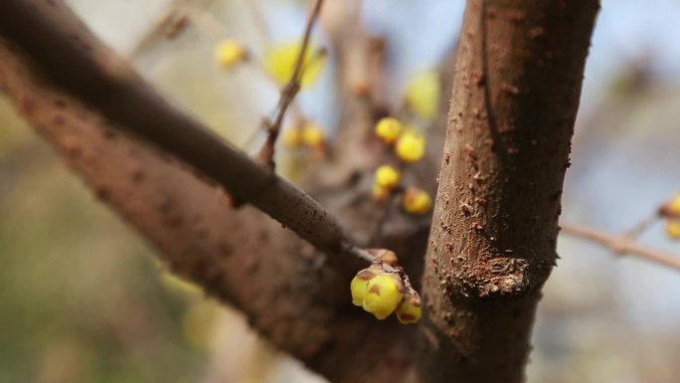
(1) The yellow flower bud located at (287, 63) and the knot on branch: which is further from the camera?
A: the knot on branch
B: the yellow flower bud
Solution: B
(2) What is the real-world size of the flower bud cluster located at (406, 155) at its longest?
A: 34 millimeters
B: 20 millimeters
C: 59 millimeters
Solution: A
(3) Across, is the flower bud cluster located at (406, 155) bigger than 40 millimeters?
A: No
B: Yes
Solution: A
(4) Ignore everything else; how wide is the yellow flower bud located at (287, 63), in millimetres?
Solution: 20 millimeters
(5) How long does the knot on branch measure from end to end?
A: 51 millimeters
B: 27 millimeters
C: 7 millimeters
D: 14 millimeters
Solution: B
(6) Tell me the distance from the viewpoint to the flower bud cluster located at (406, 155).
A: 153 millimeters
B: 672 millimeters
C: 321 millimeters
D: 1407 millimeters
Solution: C
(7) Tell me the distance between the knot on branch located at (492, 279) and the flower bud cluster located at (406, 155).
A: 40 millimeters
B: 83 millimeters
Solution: B
